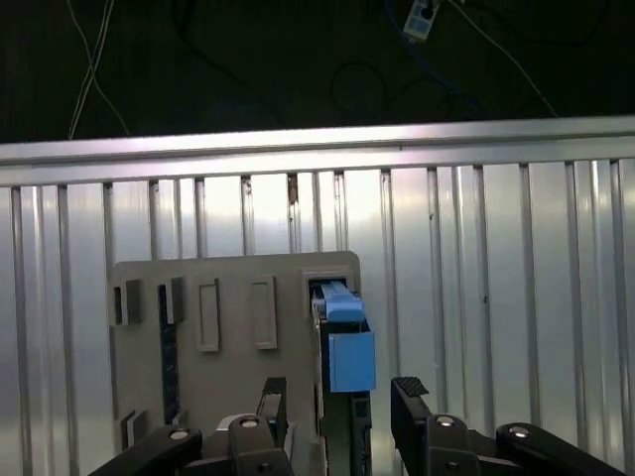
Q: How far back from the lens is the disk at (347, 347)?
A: about 17.5 centimetres
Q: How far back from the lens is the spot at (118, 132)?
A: about 117.4 centimetres
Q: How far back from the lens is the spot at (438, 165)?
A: about 33.6 centimetres
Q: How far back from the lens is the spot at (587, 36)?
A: about 116.9 centimetres
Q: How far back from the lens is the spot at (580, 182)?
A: about 33.5 centimetres
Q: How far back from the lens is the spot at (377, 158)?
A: about 33.7 centimetres
